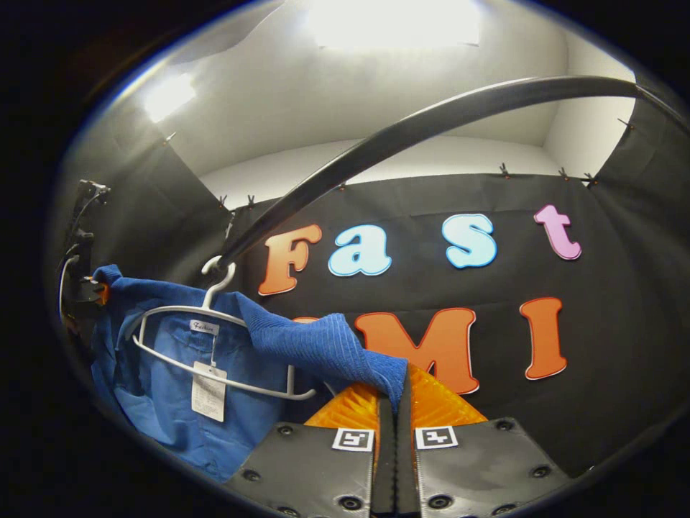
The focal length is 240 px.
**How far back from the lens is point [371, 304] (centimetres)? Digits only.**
71.5

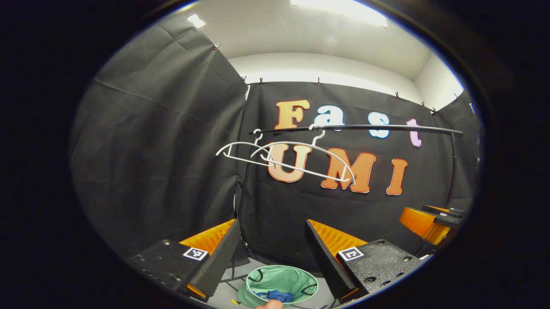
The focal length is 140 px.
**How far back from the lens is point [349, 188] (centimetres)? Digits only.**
72.8

